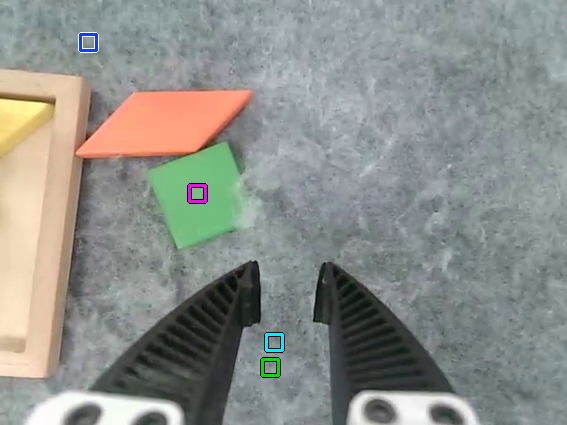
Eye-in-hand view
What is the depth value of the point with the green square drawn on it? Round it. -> 7 in
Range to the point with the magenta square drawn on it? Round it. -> 6 in
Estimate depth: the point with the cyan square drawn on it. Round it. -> 7 in
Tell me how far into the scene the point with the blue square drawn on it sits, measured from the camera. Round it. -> 7 in
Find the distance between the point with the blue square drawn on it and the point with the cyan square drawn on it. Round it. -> 6 in
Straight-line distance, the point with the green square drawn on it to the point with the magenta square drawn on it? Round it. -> 3 in
